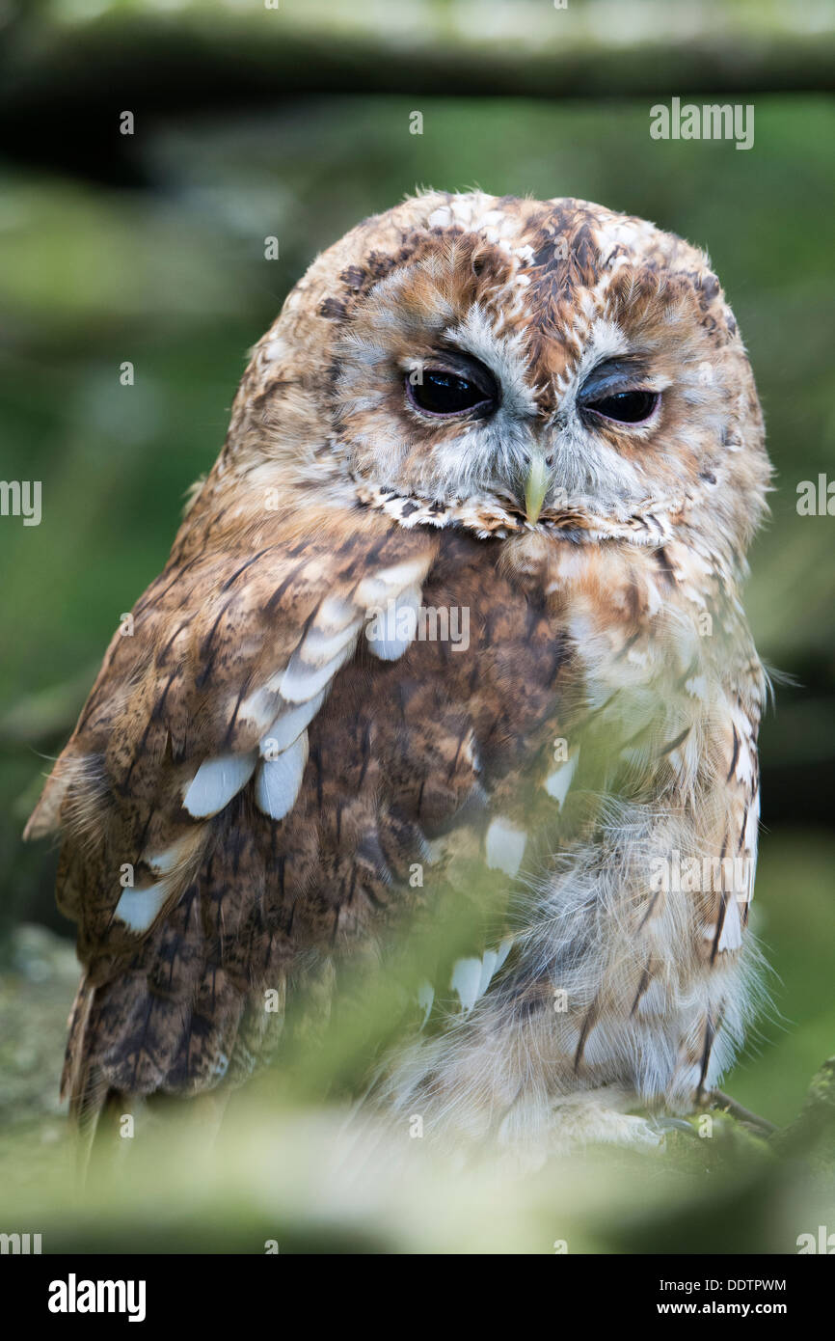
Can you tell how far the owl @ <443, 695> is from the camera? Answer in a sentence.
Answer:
The photo places the owl @ <443, 695> at a depth of 46.8cm.
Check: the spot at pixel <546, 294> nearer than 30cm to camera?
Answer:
no
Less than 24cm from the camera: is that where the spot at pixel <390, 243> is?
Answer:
no
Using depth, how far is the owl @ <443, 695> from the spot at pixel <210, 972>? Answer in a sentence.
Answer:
Taking depth into account, the owl @ <443, 695> and the spot at pixel <210, 972> are 9.8cm apart.
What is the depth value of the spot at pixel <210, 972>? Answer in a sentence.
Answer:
The camera's distance to the spot at pixel <210, 972> comes out to 48.3cm.
